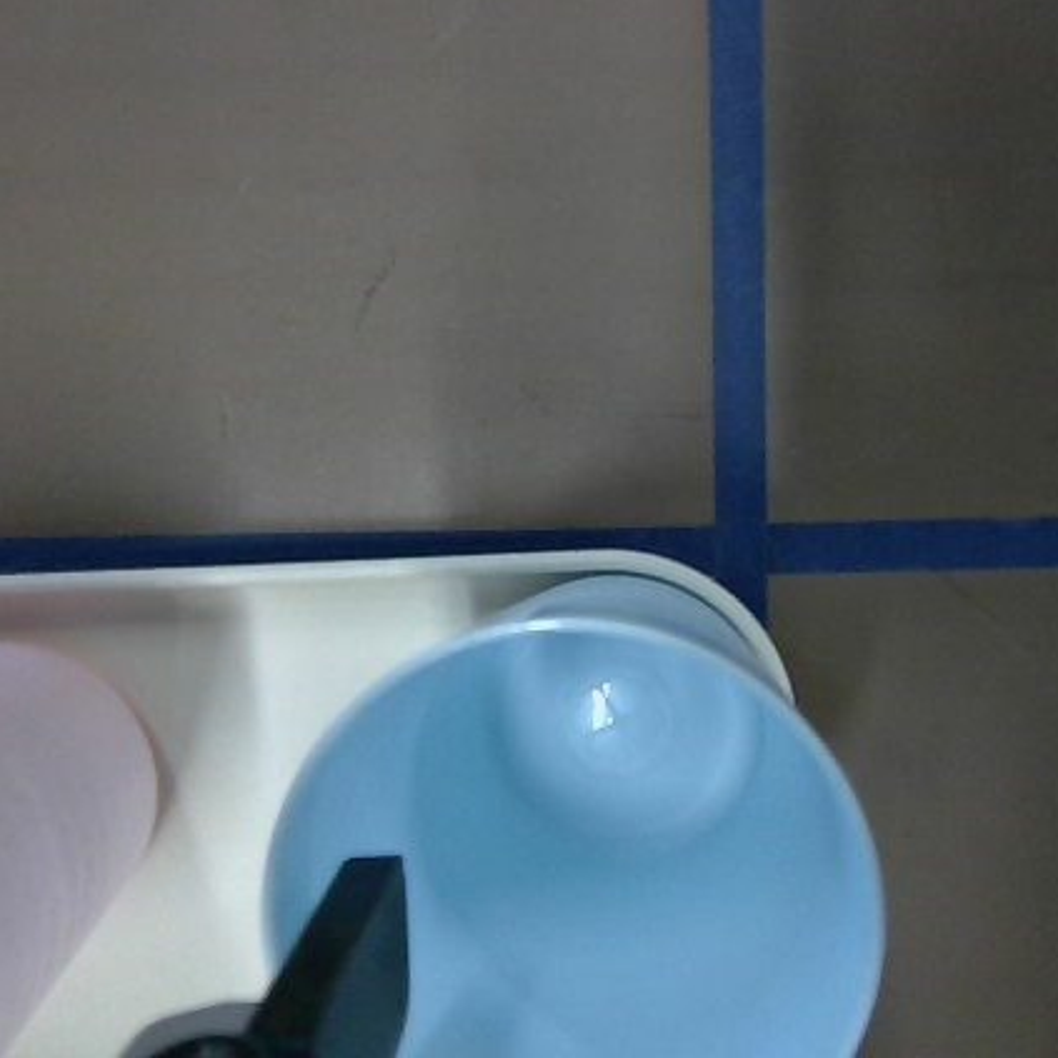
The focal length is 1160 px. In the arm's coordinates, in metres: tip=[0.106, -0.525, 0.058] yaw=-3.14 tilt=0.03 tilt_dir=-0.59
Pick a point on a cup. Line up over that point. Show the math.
Cup: pixel (616, 814)
Spot straight below the gripper: (755, 751)
Offset right in the picture ≈ -0.026 m
Offset up in the picture ≈ -0.014 m
Picture right, in the arm's axes = (cos(yaw), sin(yaw)) = (cos(-3.14), sin(-3.14)) = (-1.000, -0.002)
Picture up, in the arm's axes = (-sin(yaw), cos(yaw)) = (0.002, -1.000)
Move = offset right * picture right + offset up * picture up = -0.026 * (-1.000, -0.002) + (-0.014) * (0.002, -1.000) = (0.026, 0.014) m
New position = tip + move = (0.106, -0.525) + (0.026, 0.014) = (0.132, -0.511) m
Distance to move = sqrt(0.026^2 + 0.014^2) = 0.030 m
Lined up before the move (within 0.02 m)? 0.030 >= 0.02, so no
